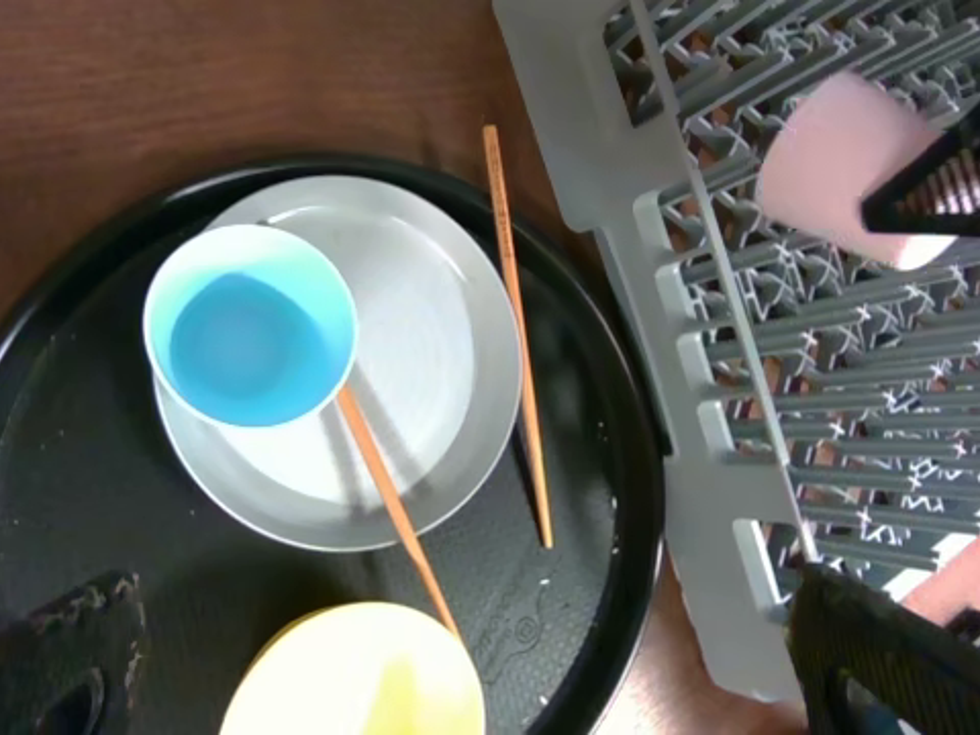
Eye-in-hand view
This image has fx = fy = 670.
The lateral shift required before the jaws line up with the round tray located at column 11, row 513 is 196 millimetres left.
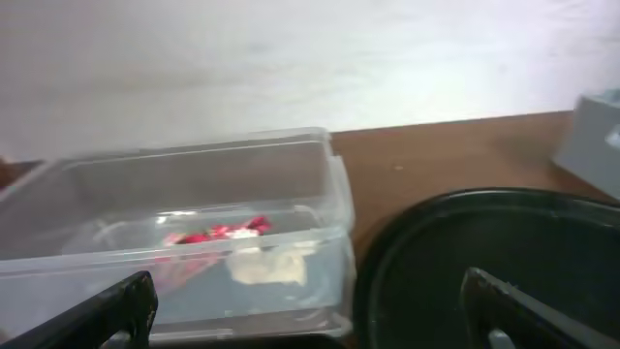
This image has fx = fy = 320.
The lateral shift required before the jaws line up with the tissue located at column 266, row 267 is 36 millimetres left.
